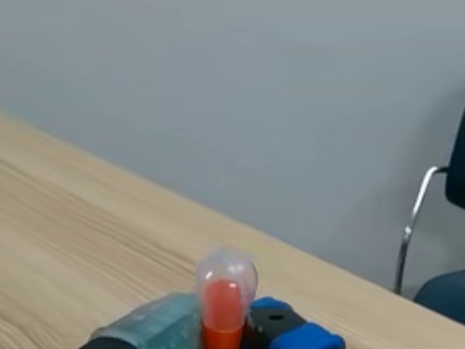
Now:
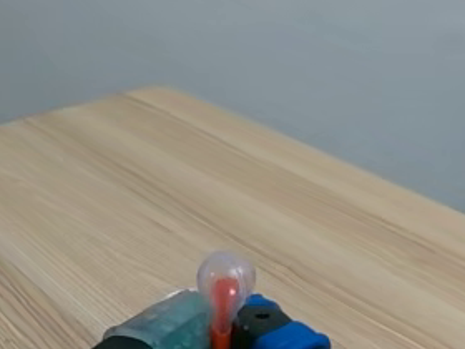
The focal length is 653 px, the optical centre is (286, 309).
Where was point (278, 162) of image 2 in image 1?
[65, 184]
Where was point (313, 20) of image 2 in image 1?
[151, 25]
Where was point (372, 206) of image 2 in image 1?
[175, 240]
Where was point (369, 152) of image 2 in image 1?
[229, 178]
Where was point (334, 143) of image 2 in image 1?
[188, 168]
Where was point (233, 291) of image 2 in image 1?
moved
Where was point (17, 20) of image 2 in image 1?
out of view
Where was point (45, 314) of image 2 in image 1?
out of view
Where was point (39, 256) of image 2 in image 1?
out of view
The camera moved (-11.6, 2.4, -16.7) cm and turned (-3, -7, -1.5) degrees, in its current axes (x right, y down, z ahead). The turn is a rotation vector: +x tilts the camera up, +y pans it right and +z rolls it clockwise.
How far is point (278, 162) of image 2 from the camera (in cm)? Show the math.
Match in image 1: (65, 184)
Lens distortion: small
Without the rotation = (65, 184) rotated by (3, 7, 1.5) degrees = (152, 148)
Disparity in x = 152 - 278 = -126 px
Pixels from centre = 152 - 286 = -134 px
Depth = (focal length * move right - pixels from centre * move ahead) / disparity = (653 * (-11.6) - (-134) * (-16.7)) / (-126) = (-7574.8 - 2237.8) / (-126) = -9812.6 / (-126) = 77.9 cm
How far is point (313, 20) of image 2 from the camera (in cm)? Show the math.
Match in image 1: (151, 25)
Lens distortion: small
Without the rotation = (151, 25) rotated by (3, 7, 1.5) degrees = (238, -14)
Disparity in x = 238 - 313 = -75 px
Pixels from centre = 238 - 286 = -48 px
Depth = (focal length * move right - pixels from centre * move ahead) / disparity = (653 * (-11.6) - (-48) * (-16.7)) / (-75) = (-7574.8 - 801.6) / (-75) = -8376.4 / (-75) = 111.7 cm
